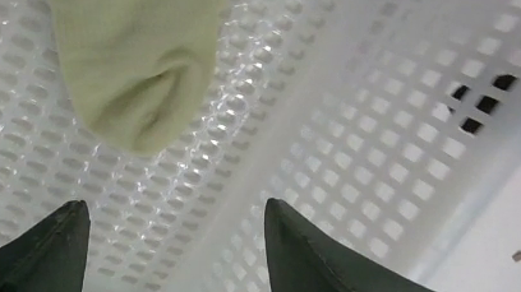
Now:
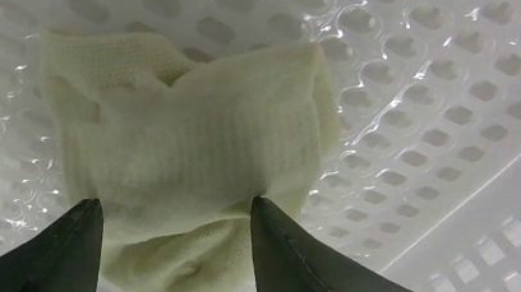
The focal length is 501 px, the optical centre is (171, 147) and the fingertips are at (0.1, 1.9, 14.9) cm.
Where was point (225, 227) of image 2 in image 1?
[169, 78]
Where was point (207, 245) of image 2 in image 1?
[160, 95]
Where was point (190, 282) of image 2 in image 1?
[153, 127]
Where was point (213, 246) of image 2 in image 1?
[165, 96]
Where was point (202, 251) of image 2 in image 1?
[158, 102]
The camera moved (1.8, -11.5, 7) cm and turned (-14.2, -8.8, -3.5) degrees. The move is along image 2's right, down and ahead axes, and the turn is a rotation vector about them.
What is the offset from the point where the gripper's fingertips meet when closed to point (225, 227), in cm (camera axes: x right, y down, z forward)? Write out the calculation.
In image 1: (169, 78)
Lens distortion: small
Without the rotation = (169, 78) rotated by (14.2, 8.8, 3.5) degrees = (258, -55)
Disparity in y = -55 − 227 = -282 px
Pixels from centre = -55 − 147 = -202 px
Depth = (focal length × move down − pixels from centre × move ahead) / disparity = (501 × (-11.5) − (-202) × 7) / (-282) = (-5761.5 − (-1414)) / (-282) = -4347.5 / (-282) = 15.4 cm
Right of the camera = (x − centre x) × depth / focal length = (225 − 171) × 15.4 / 501 = 1.7 cm
Down from the camera = (y − centre y) × depth / focal length = (227 − 147) × 15.4 / 501 = 2.5 cm
From the fingertips = (right, down, depth) − fingertips = (1.7, 2.5, 15.4) − (0.1, 1.9, 14.9) = (1.6, 0.6, 0.5) cm
Between the fingers? yes
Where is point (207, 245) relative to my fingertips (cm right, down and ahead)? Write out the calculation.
In image 1: (160, 95)
Lens distortion: small
Without the rotation = (160, 95) rotated by (14.2, 8.8, 3.5) degrees = (247, -36)
Disparity in y = -36 − 245 = -281 px
Pixels from centre = -36 − 147 = -183 px
Depth = (focal length × move down − pixels from centre × move ahead) / disparity = (501 × (-11.5) − (-183) × 7) / (-281) = (-5761.5 − (-1281)) / (-281) = -4480.5 / (-281) = 15.9 cm
Right of the camera = (x − centre x) × depth / focal length = (207 − 171) × 15.9 / 501 = 1.1 cm
Down from the camera = (y − centre y) × depth / focal length = (245 − 147) × 15.9 / 501 = 3.1 cm
From the fingertips = (right, down, depth) − fingertips = (1.1, 3.1, 15.9) − (0.1, 1.9, 14.9) = (1.0, 1.2, 1.0) cm
Between the fingers? maybe
